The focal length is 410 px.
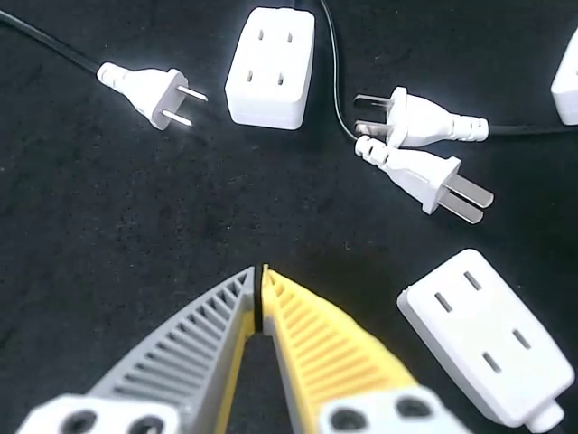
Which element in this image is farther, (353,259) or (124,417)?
(353,259)

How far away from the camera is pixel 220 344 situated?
92 mm

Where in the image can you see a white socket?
(269,68)

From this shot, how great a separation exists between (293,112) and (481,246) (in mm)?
87

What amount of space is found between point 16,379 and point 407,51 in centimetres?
20.3

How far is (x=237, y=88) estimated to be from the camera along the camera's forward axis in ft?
0.508

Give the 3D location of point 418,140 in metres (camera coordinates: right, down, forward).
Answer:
(0.054, -0.028, 0.159)

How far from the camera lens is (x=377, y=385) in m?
0.080

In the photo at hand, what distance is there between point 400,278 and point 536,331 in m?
0.044

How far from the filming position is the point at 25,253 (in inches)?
6.48

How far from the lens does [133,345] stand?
0.152m

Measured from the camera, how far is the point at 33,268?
0.533 feet

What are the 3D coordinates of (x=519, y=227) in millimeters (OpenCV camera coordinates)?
(90, 6, 155)

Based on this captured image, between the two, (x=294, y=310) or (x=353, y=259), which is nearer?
(x=294, y=310)

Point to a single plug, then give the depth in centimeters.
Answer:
(149, 90), 16.8 centimeters

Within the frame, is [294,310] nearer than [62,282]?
Yes

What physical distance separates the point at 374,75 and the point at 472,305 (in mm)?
102

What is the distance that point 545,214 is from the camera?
0.512 ft

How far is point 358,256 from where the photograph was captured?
0.156m
